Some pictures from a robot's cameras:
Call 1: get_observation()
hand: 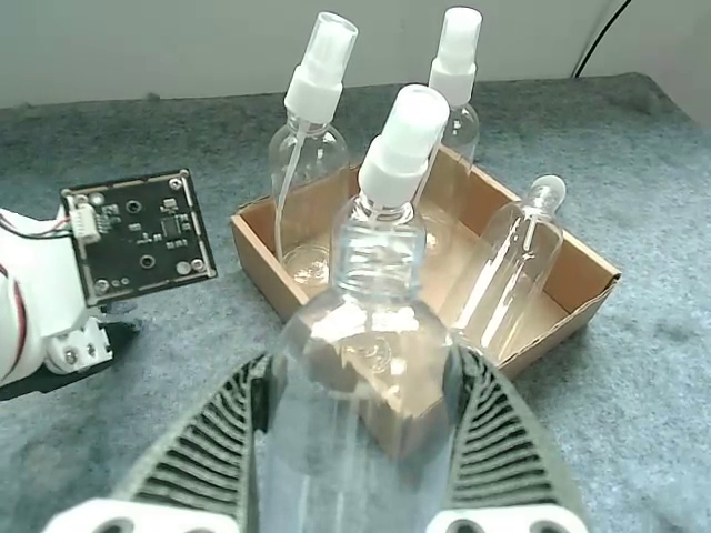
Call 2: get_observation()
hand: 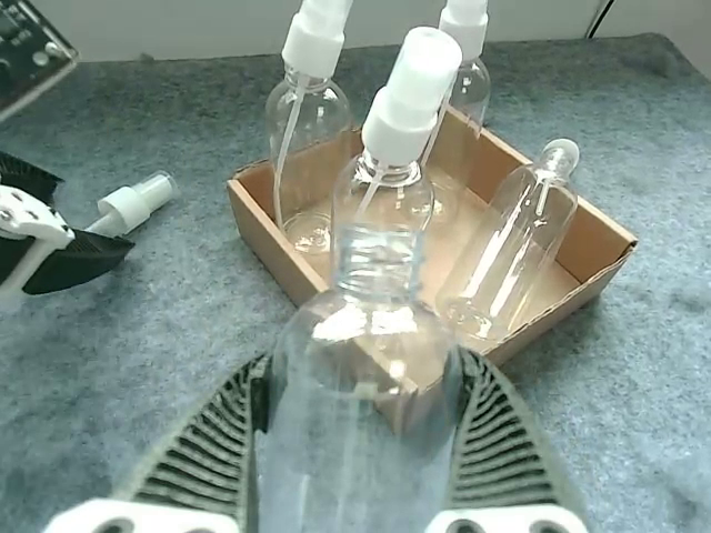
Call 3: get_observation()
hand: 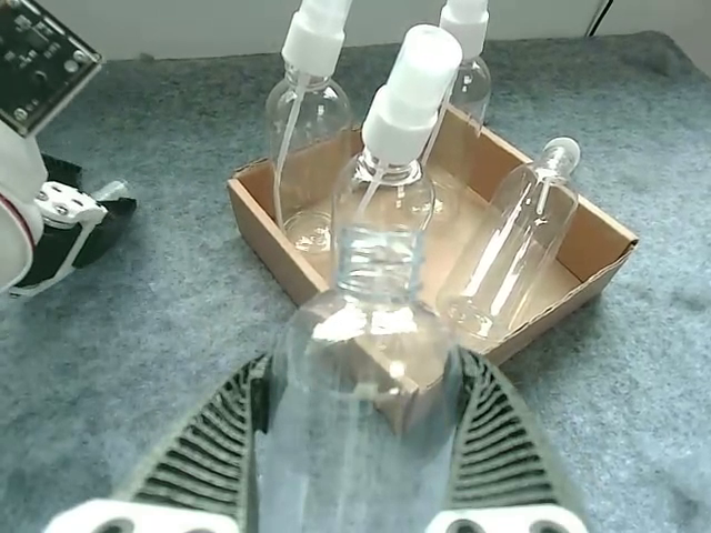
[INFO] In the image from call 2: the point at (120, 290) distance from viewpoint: 26.5 centimeters
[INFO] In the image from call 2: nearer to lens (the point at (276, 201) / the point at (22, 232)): The point at (22, 232)
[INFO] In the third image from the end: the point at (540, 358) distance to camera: 28.1 centimeters
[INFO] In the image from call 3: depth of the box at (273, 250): 25.1 centimeters
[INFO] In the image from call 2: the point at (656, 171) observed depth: 36.9 centimeters
